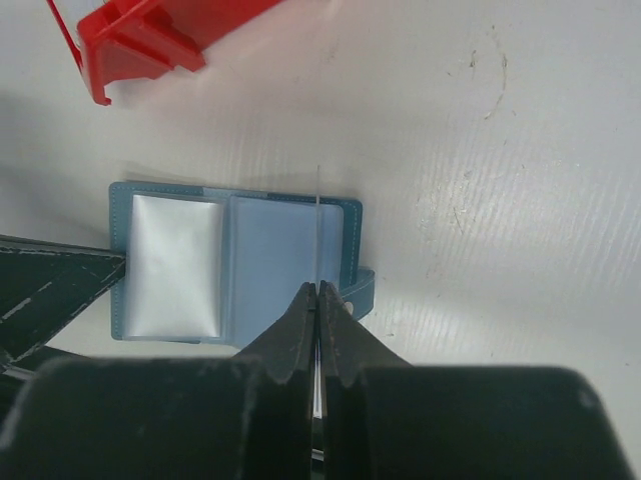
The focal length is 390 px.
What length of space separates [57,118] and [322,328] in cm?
25.9

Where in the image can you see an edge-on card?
(317, 215)

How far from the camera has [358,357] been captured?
0.08 meters

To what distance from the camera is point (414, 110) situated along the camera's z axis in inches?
9.06

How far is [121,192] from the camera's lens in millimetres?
246

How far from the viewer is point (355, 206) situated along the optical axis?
0.772 ft

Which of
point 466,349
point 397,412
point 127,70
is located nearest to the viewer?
point 397,412

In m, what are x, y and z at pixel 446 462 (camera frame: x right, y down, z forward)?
(0.009, 0.017, 0.030)

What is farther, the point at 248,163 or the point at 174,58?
the point at 248,163

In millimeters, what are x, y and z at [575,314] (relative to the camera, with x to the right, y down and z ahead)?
(146, 44, 233)

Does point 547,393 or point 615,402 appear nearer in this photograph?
point 547,393

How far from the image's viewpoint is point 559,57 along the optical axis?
0.712ft

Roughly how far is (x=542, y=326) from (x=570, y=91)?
0.14 metres

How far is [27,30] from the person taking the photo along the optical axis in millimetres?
253

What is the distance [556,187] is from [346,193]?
0.12 metres

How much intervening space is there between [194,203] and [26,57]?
152mm

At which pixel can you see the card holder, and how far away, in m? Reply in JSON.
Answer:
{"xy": [270, 260], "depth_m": 0.233}

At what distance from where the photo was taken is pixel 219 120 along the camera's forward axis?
0.805ft

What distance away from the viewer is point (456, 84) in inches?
8.87
